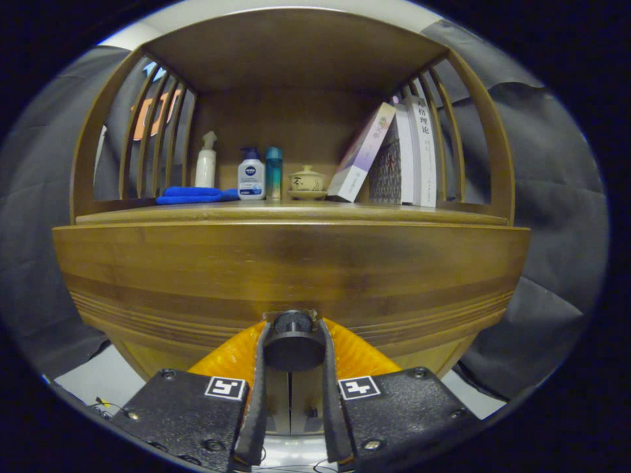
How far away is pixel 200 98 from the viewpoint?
1.389 feet

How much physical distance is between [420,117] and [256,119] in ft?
1.36

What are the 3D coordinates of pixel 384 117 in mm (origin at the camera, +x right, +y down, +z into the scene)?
(134, -253, 317)

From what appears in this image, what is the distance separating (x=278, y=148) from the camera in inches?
18.81

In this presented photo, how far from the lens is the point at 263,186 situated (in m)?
0.48

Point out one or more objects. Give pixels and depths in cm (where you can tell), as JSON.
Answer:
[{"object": "drawer", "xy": [292, 276]}, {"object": "countertop", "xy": [292, 213], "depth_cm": 13.7}, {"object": "folded blue cloth", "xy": [194, 194], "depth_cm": 35.7}, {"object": "white spray bottle", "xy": [206, 161], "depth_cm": 44.1}, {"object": "pale box", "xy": [361, 152], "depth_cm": 33.1}, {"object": "dark round knob", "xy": [293, 344]}]

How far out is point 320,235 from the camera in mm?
138

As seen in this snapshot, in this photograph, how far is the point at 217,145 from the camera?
0.48 m

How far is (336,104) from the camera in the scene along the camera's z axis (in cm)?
49.0

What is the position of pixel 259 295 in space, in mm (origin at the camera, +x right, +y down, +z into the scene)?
(-39, 48, 141)

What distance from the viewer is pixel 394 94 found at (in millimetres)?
423

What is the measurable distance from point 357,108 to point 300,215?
562mm

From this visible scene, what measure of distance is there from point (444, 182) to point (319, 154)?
1.092 feet

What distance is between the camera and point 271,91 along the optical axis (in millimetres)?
458

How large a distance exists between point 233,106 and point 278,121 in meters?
0.15

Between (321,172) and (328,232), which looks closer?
(328,232)

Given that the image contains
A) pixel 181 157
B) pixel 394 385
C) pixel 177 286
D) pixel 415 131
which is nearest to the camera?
pixel 394 385

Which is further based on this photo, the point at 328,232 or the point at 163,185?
the point at 163,185
